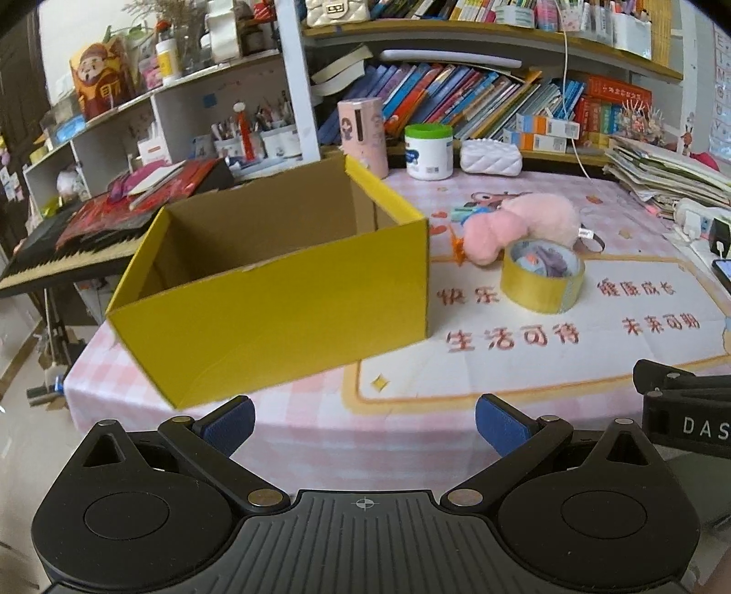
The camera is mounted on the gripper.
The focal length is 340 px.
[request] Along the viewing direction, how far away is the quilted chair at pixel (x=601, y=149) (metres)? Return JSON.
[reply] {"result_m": null}
